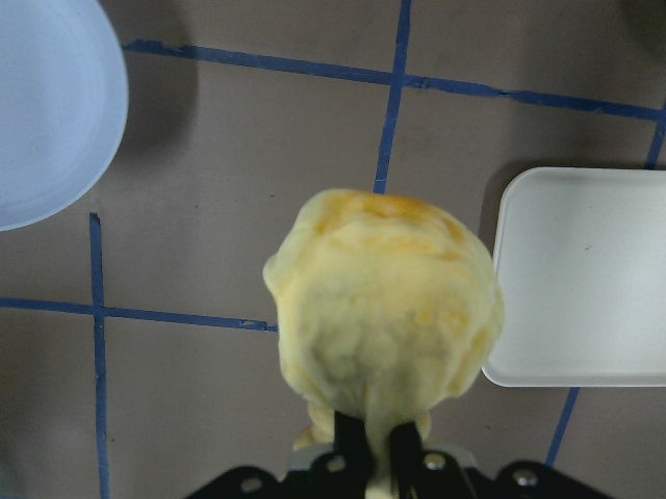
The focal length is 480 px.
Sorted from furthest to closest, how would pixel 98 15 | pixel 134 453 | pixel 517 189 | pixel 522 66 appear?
pixel 134 453 → pixel 517 189 → pixel 522 66 → pixel 98 15

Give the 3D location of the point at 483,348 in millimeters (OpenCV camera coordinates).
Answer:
(45, 30, 148)

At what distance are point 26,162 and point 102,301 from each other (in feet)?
0.450

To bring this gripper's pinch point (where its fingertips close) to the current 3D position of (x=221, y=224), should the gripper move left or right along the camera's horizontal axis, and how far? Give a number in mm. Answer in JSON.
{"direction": "left", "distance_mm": 113}

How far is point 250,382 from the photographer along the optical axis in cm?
48.3

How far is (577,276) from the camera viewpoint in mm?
455

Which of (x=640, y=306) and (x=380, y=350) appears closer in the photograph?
(x=380, y=350)

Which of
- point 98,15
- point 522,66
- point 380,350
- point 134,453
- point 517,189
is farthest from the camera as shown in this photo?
point 134,453

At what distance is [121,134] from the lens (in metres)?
0.375

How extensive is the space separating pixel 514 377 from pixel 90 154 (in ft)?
1.453

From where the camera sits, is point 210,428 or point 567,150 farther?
point 210,428

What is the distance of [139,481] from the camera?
1.701ft

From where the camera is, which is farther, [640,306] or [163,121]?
[640,306]

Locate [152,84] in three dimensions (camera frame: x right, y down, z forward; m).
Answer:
(-0.147, -0.133, 0.389)

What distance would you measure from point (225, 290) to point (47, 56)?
0.781 feet

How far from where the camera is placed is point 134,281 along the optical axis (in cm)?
44.4

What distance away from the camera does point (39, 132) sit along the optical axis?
389mm

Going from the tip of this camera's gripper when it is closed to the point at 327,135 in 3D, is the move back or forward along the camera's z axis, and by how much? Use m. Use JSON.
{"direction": "forward", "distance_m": 0.247}

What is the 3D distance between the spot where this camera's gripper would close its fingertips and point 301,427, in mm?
368

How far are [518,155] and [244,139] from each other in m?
0.235

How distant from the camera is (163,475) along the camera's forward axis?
51.7 cm

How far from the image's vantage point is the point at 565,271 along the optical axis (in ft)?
1.487

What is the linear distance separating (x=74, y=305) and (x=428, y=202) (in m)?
0.339

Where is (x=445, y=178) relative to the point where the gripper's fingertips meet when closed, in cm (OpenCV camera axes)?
(8.5, -12.0, 26.2)

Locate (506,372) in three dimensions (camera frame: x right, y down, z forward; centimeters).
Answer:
(17.2, 12.4, 48.6)

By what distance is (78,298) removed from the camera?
448mm

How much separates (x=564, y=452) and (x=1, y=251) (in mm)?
600
